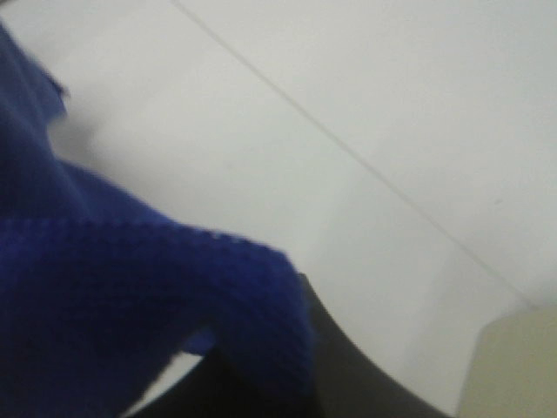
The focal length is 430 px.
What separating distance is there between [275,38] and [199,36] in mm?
100

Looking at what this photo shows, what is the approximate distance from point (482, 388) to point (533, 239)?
216mm

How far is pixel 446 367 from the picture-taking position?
1.618 feet

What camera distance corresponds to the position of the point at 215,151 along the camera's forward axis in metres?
0.510

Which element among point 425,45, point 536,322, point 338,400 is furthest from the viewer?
point 425,45

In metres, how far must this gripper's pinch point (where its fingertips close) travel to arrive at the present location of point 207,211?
0.371

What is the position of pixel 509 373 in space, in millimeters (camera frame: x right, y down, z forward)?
(233, 181, 444)

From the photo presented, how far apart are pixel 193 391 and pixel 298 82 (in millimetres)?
536

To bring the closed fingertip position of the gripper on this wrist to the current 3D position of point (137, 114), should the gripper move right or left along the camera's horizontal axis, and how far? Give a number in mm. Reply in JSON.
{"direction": "left", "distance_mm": 161}

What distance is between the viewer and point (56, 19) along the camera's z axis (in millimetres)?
516

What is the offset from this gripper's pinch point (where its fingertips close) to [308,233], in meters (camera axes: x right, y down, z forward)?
(0.034, 0.015, 0.383)

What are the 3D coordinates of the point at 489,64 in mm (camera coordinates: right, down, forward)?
(317, -194, 661)

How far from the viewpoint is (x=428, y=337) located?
0.498m

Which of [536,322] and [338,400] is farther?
[536,322]

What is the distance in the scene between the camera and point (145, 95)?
0.512 m

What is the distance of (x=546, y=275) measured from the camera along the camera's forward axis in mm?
562

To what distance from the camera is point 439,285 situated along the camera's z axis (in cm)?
52.2

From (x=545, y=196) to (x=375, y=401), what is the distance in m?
0.646

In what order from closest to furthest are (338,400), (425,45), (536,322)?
1. (338,400)
2. (536,322)
3. (425,45)

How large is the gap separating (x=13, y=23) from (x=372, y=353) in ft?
1.796

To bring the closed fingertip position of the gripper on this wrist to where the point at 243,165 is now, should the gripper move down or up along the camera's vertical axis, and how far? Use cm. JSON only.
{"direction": "up", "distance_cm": 6.4}

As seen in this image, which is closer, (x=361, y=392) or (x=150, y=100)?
(x=361, y=392)

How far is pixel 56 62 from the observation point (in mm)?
498

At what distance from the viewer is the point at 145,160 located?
48.5 centimetres

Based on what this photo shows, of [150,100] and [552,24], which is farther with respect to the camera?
[552,24]

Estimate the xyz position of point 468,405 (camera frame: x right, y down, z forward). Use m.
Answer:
(0.207, 0.230, 0.479)

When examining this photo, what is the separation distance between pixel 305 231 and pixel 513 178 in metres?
0.314
